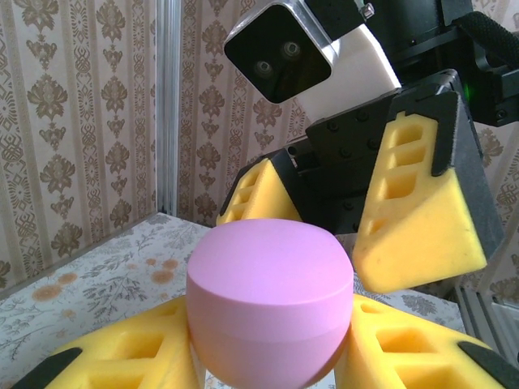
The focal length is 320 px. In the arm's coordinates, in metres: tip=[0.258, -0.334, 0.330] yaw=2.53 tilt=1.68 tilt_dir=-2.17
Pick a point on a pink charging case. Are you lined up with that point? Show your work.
Pink charging case: pixel (272, 283)
Spot straight below the gripper: (268, 310)
Gap right in the image ~ -0.003 m
Gap up in the image ~ -0.023 m (measured parallel to the ground, though from here the point appears above the landing spot)
Image right, in the arm's axes = (cos(yaw), sin(yaw)) = (cos(2.53), sin(2.53)) = (-0.819, 0.574)
Image up, in the arm's axes = (-sin(yaw), cos(yaw)) = (-0.574, -0.819)
Move = gap right * image right + gap up * image up = -0.003 * (-0.819, 0.574) + (-0.023) * (-0.574, -0.819) = (0.016, 0.017) m
New position = tip + move = (0.258, -0.334) + (0.016, 0.017) = (0.274, -0.317) m
Distance to move = sqrt(0.016**2 + 0.017**2) = 0.023 m
Lined up (within 0.02 m)? 0.023 >= 0.02, so no
